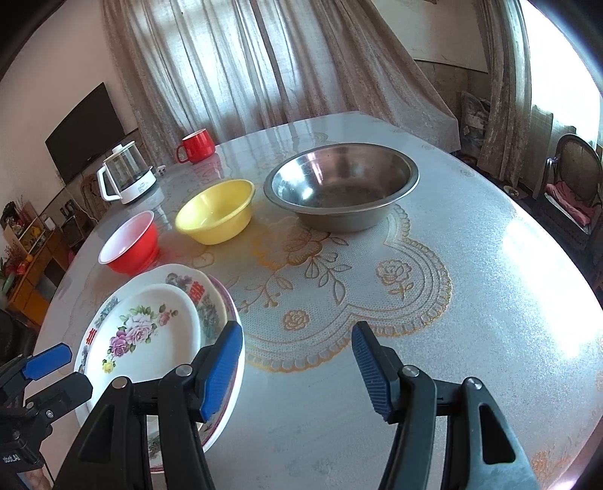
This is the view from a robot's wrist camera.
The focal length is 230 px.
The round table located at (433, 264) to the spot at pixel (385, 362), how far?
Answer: 6.0 inches
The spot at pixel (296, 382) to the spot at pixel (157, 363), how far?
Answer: 5.0 inches
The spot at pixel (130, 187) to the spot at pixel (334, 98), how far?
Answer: 58.3 inches
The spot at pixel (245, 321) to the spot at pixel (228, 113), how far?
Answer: 69.2 inches
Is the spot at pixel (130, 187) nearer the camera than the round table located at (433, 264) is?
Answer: no
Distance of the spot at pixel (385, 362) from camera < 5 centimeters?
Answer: no
